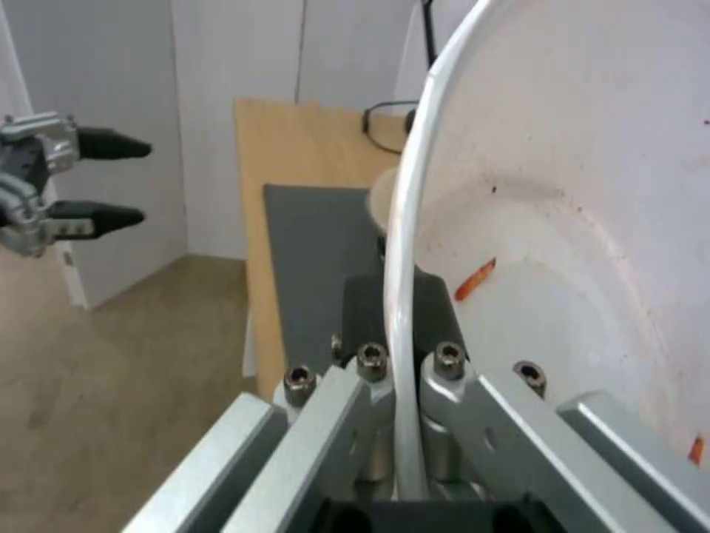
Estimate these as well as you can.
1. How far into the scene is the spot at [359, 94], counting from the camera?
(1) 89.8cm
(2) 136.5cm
2
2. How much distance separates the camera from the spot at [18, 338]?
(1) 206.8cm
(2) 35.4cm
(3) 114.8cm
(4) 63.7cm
3
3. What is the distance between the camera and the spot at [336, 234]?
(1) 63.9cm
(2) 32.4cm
1
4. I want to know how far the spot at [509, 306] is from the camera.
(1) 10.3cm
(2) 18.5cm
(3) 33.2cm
2
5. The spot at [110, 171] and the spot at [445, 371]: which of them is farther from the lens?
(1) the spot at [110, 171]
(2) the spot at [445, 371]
1
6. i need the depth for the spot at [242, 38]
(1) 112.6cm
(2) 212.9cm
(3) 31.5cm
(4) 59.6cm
1
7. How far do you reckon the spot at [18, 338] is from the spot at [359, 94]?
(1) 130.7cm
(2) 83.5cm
1
